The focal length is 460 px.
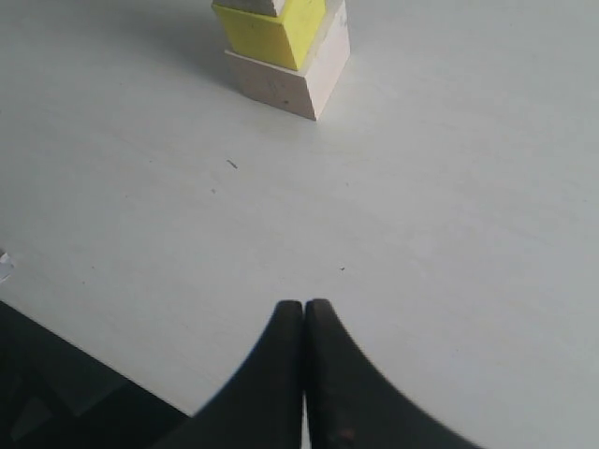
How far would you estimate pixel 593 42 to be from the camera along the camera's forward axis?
421 millimetres

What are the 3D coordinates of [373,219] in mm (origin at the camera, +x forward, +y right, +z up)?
(412, 67, -10)

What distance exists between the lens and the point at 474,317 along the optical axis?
0.373m

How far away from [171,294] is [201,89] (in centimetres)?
21.3

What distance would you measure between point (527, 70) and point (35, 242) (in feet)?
1.648

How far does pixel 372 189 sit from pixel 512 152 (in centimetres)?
12.5

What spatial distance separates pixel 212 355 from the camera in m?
0.403

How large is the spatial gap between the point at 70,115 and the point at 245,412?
1.693 ft

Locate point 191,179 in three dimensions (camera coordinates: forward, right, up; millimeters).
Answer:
(457, -106, 28)

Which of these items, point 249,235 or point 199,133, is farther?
point 199,133

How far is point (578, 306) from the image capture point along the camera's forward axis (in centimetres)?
36.2

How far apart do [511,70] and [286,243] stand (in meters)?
0.260

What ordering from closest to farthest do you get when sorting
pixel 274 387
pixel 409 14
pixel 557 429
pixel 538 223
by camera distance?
pixel 274 387, pixel 557 429, pixel 538 223, pixel 409 14

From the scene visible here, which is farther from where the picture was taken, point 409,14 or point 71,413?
point 409,14

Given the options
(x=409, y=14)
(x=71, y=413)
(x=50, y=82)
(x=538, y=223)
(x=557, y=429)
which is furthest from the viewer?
(x=50, y=82)

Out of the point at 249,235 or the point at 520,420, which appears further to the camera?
the point at 249,235

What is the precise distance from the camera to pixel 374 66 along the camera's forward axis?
45.5 cm

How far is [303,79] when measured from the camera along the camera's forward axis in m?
0.379

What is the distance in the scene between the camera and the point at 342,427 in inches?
2.56

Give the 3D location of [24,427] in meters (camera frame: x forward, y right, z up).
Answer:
(0.429, -0.253, -0.203)

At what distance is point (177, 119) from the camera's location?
0.481 metres

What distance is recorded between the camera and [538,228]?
38.4 cm

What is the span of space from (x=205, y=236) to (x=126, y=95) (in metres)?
0.188
